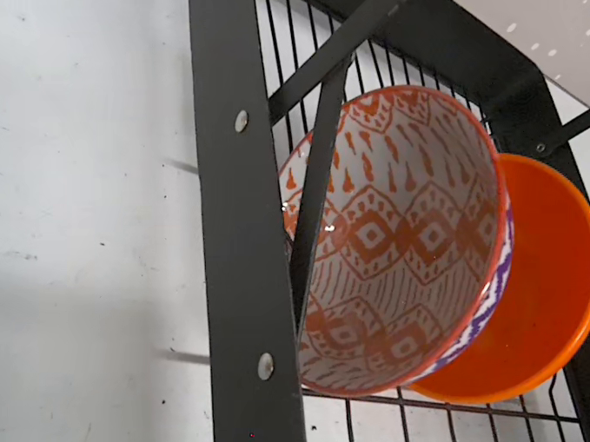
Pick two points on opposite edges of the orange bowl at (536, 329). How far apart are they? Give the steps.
Real size ≈ 9.7 cm
Edge pixels: (485, 402), (568, 181)
Apparent size = sqrt((568 - 485)^2 + (402 - 181)^2) = 236 px
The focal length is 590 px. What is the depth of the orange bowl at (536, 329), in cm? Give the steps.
Depth = focal length * real size / apparent size = 590 * 9.7 / 236 = 24.2 cm
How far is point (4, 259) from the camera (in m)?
0.215
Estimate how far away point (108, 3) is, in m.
0.295
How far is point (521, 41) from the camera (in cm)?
66.9
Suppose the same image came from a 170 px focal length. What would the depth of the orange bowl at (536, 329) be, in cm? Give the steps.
Depth = focal length * real size / apparent size = 170 * 9.7 / 236 = 7.0 cm
